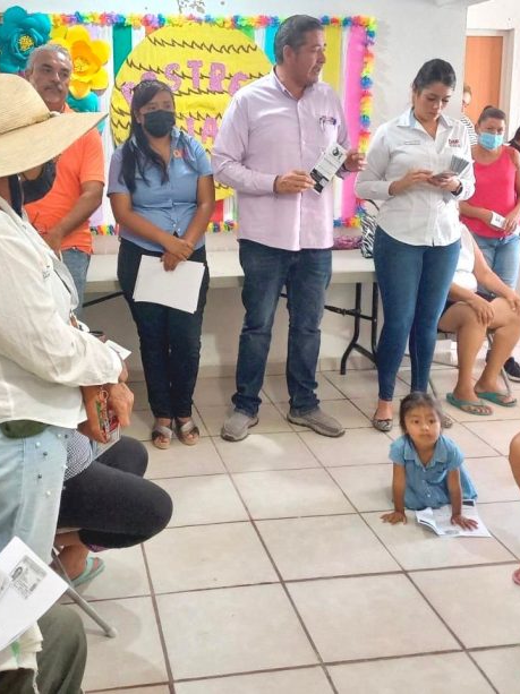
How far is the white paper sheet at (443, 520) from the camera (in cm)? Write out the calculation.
Edges: (415, 520), (483, 521)
Actual size ≈ 23.9 cm
Apparent size = √((483 - 415)² + (521 - 520)²) = 68 px
Focal length ≈ 830 px
Depth = focal length · actual size / apparent size = 830 · 23.9 / 68 = 291.7 cm
